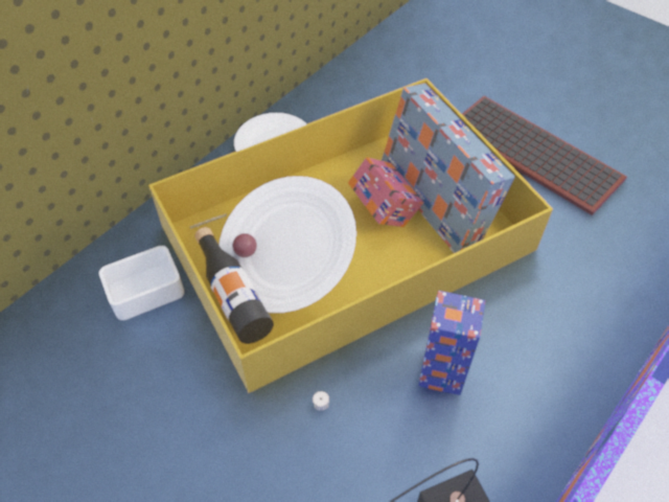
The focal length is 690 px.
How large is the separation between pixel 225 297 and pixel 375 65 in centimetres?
79.0

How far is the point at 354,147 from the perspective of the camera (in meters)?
1.455

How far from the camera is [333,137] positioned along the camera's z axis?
1397mm

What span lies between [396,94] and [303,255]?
43.6cm

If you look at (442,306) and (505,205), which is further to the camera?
(505,205)

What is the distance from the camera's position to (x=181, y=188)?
50.59 inches

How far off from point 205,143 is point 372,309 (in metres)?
0.853

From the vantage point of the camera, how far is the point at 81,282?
49.73 inches

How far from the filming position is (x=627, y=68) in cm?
161.5

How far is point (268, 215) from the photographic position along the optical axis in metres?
1.218

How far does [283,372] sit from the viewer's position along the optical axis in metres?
1.143

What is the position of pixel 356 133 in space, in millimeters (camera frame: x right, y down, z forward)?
(46, -243, 1423)

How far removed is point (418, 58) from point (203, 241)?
0.769 meters

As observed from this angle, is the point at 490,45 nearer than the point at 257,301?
No

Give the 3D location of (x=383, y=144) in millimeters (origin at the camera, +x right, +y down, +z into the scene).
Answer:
(103, -226, 1466)

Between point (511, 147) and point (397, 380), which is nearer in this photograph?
point (397, 380)

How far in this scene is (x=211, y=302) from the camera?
109.5 cm
